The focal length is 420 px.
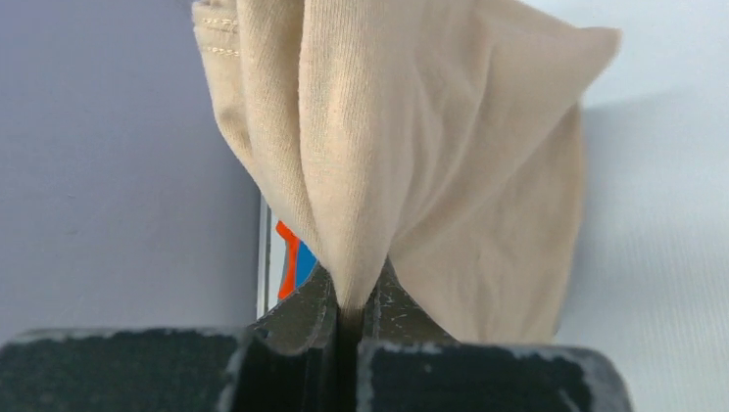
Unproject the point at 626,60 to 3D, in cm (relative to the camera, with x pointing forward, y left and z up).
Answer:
(38.5, -24.6, 13.7)

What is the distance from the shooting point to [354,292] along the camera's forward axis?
0.323 ft

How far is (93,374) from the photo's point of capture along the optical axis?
33 mm

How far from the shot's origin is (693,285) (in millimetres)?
333

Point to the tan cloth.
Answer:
(407, 137)

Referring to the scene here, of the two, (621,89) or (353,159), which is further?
(621,89)

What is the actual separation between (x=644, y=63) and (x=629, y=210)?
14.0cm

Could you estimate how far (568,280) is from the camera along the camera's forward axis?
37.1cm

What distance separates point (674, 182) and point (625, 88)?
9.7 centimetres

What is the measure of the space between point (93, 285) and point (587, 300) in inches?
16.73

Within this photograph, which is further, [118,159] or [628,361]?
[118,159]

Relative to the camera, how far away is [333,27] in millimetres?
87

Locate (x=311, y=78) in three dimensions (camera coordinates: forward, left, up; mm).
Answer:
(91, 11, 27)

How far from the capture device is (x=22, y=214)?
0.317 metres

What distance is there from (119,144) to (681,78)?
514 millimetres

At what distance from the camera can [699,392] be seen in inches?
12.56

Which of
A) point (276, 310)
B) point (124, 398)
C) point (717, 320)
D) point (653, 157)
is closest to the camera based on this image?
point (124, 398)

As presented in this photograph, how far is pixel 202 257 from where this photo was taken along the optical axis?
47.8cm
